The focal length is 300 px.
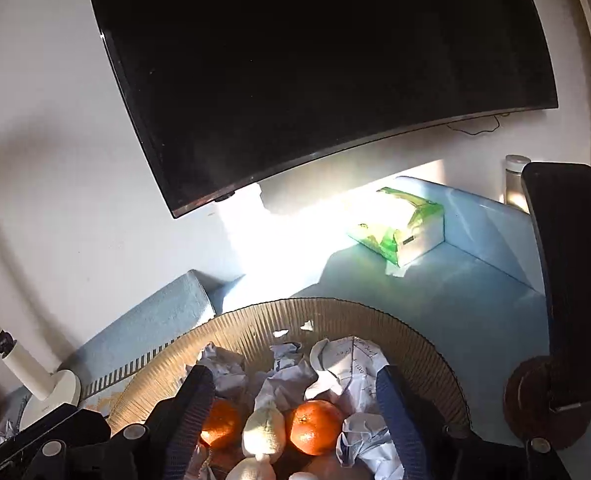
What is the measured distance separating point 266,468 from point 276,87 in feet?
1.160

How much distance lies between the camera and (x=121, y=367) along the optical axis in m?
0.364

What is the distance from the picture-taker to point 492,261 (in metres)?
0.332

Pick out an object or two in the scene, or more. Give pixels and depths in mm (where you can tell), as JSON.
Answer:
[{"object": "green tissue box", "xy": [403, 233], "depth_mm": 371}, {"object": "ribbed amber glass bowl", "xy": [424, 345]}]

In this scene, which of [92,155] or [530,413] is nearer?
[530,413]

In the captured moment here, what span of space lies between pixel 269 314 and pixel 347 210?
0.260 m

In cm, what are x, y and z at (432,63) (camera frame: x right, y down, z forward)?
(20.5, -28.0, 37.8)

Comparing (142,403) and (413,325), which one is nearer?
(142,403)

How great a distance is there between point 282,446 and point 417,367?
4.26 inches

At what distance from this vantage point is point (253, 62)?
0.970 ft

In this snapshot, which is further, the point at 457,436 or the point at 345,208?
the point at 345,208

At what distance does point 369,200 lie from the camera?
1.445 feet

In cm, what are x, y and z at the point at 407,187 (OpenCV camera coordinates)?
(17.2, -8.6, 44.8)

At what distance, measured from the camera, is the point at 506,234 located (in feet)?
0.979

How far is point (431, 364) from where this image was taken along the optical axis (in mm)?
179

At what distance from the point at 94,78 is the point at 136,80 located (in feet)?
0.438

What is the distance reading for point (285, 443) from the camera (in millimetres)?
168

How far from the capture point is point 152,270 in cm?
42.7
